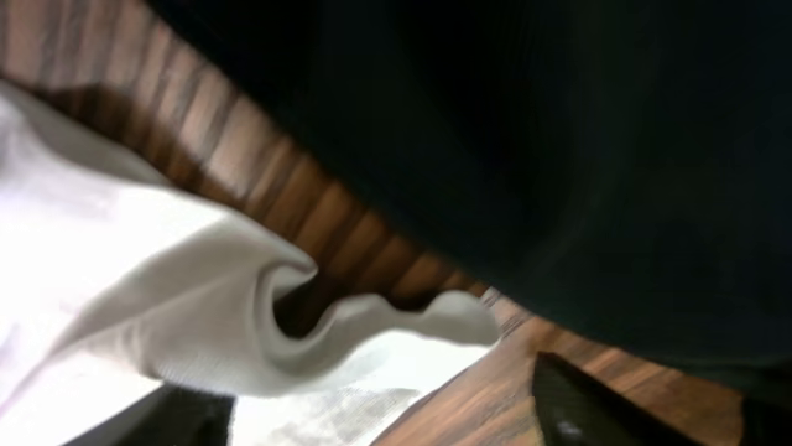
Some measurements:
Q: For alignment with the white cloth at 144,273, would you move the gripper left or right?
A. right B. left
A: B. left
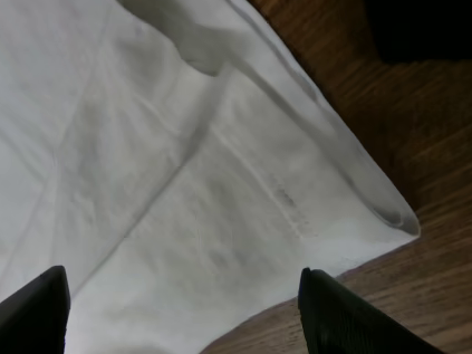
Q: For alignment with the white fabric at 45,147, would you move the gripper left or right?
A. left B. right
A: A. left
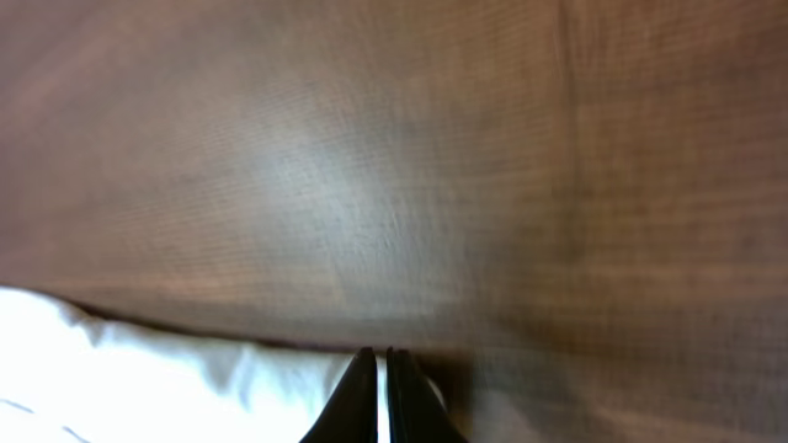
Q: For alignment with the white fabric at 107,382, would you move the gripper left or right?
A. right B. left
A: B. left
